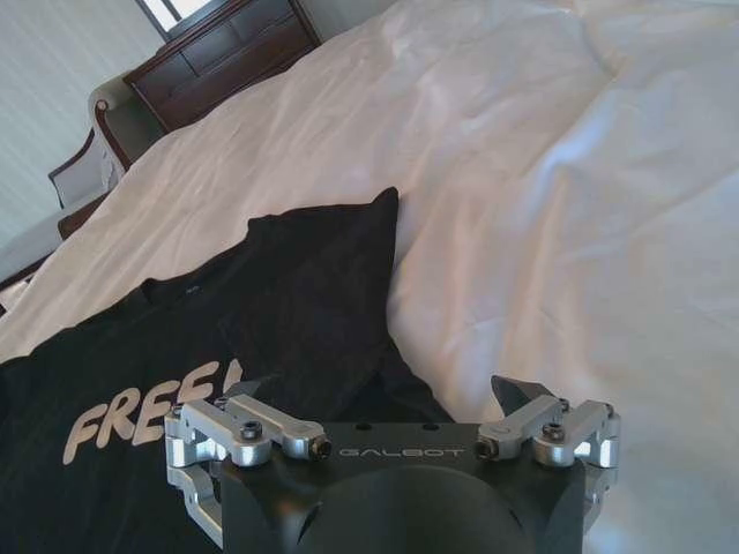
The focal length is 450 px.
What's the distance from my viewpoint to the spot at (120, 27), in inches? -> 117.0
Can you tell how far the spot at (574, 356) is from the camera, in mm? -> 228
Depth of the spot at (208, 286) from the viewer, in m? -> 0.479
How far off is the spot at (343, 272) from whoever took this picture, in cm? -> 38.1
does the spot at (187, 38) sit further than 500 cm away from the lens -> nope
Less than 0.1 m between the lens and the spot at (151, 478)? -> nope
